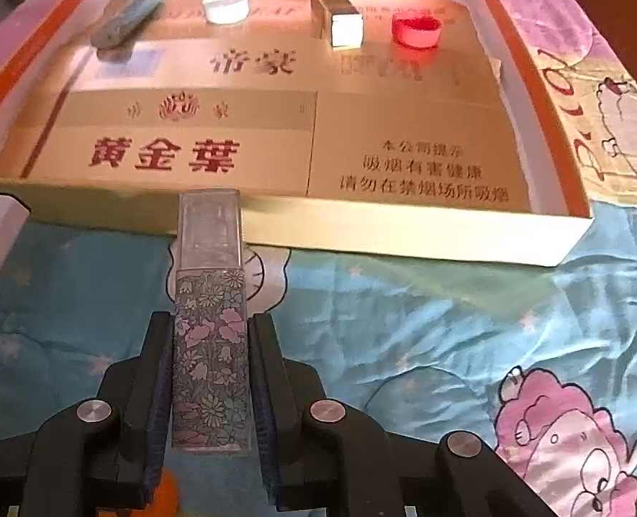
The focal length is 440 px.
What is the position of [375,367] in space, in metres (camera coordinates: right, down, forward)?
(0.021, 0.038, 0.151)

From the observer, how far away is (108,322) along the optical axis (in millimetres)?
157

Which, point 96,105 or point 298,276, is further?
point 96,105

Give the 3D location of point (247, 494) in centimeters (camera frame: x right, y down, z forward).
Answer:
(-1.9, 7.7, 12.8)

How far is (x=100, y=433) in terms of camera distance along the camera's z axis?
0.232 feet

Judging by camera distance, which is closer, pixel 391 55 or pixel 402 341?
pixel 402 341

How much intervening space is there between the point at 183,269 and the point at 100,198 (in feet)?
0.207

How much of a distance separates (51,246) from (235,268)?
10.7 cm

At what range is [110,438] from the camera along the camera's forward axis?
7.3 centimetres

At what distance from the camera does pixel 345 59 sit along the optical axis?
22.9cm

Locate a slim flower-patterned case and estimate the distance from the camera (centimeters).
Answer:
(211, 344), 11.1 centimeters

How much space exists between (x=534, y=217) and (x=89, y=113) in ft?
0.730

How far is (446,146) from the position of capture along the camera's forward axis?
0.200 m

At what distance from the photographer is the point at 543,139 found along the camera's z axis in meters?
0.184

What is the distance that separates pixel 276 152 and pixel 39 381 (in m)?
0.142

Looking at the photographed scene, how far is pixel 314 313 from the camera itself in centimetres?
16.1

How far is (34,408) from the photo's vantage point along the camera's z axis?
5.43 inches

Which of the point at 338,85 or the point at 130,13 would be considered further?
the point at 130,13
